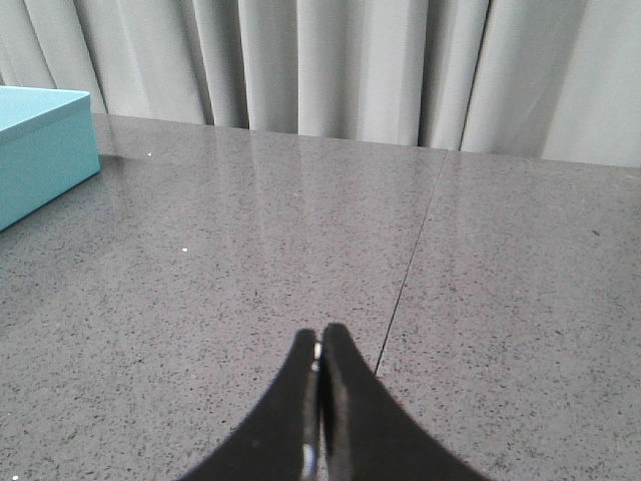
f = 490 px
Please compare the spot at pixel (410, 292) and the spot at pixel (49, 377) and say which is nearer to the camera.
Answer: the spot at pixel (49, 377)
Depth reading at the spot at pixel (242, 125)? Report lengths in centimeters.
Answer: about 83.2 centimetres
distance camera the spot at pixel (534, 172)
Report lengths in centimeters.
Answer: about 63.1 centimetres
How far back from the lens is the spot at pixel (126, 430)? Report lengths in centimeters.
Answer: about 31.1 centimetres
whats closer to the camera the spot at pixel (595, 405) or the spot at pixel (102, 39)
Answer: the spot at pixel (595, 405)
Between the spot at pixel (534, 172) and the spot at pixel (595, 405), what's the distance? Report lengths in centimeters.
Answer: about 37.3 centimetres
